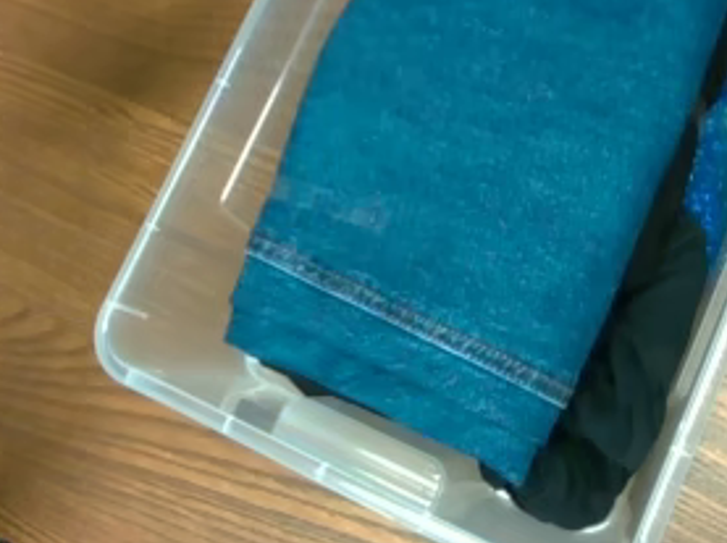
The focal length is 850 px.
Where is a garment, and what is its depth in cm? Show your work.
Pixel: (507, 74)
Edges: (326, 47), (655, 185)
Size in pixels = sqrt((655 - 326)^2 + (185 - 47)^2) = 357 px
Real size: about 17.5 cm
Distance = focal length * real size / size in pixels = 850 * 17.5 / 357 = 41.7 cm
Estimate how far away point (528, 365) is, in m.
0.371
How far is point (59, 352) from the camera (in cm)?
57.5
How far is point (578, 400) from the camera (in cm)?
39.1
